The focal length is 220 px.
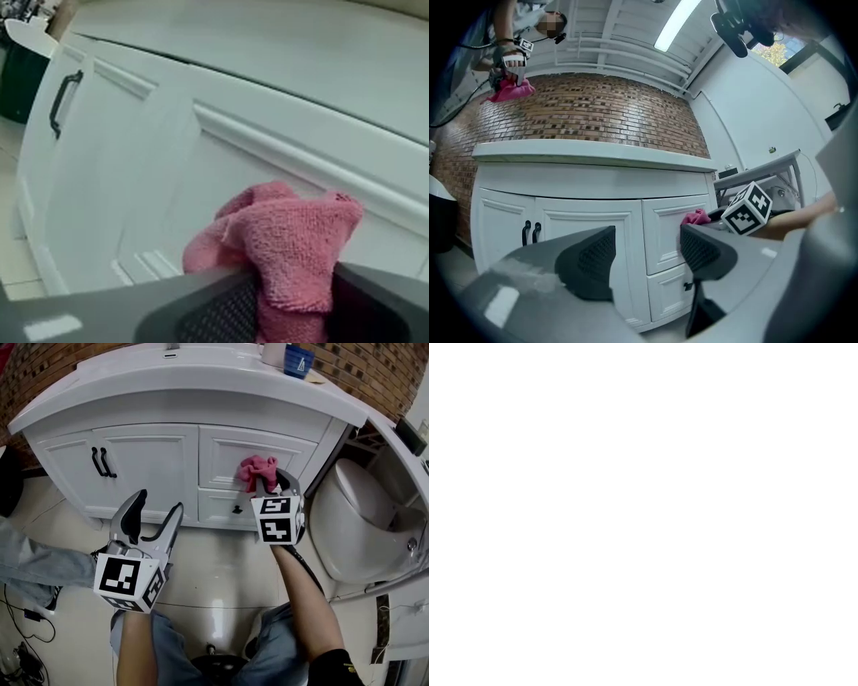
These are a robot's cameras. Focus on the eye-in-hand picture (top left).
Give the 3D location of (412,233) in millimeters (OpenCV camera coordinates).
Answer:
(108, 39, 88)

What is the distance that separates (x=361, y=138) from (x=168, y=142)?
162 mm

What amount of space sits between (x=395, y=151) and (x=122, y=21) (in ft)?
1.386

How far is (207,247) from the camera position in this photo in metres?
0.135

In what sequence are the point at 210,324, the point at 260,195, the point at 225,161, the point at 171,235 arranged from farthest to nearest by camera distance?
the point at 171,235 → the point at 225,161 → the point at 260,195 → the point at 210,324

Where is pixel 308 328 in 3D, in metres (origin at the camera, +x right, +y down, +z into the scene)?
(0.034, 0.067, 0.076)

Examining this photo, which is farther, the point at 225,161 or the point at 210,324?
the point at 225,161

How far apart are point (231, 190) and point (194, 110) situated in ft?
0.252

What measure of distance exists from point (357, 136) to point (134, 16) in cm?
36.4

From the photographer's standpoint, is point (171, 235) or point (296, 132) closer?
point (296, 132)

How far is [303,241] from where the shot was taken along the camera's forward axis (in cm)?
8.1

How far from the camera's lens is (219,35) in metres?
0.192

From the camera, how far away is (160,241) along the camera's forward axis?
20.7cm

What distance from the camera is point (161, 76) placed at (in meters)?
0.230

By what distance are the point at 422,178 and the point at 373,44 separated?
3.92 inches

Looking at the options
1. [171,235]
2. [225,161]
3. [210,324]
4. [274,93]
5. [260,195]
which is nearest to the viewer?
[210,324]

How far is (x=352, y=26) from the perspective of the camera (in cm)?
11.7

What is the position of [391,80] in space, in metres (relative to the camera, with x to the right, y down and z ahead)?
(0.109, -0.059, 0.100)

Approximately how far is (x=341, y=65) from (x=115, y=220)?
0.267m

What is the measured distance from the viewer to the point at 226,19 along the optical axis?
7.50 inches

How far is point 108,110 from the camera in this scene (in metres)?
0.296

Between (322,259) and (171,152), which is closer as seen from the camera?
(322,259)

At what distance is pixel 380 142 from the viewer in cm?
10.1
